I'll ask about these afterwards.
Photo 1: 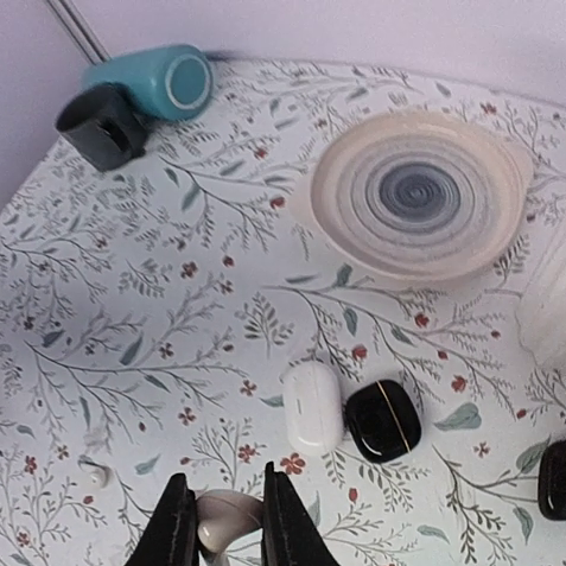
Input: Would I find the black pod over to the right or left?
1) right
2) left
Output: 1
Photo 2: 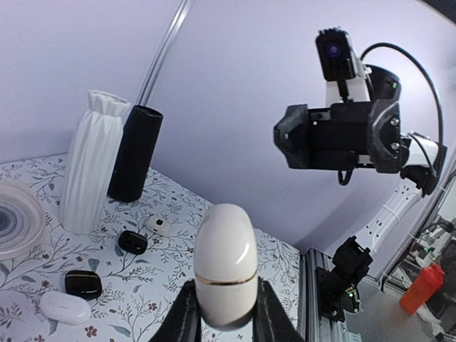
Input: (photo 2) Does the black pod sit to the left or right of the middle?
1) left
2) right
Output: 1
